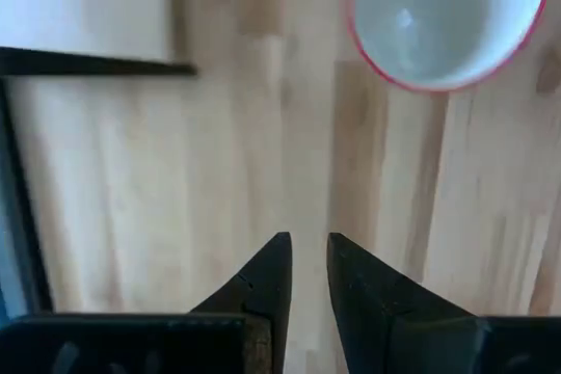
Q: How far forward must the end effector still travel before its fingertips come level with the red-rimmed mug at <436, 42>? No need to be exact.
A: 8 centimetres
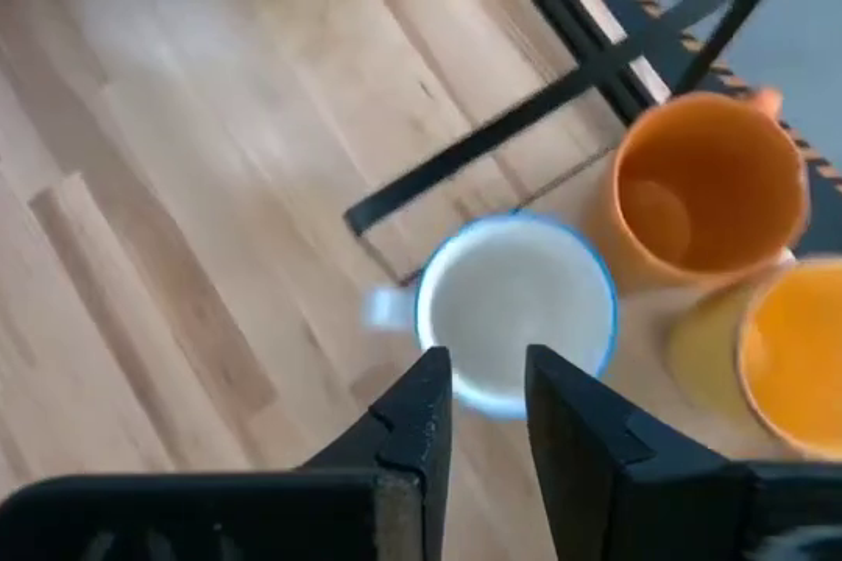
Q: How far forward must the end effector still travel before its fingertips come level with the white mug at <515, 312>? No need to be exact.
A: 12 centimetres
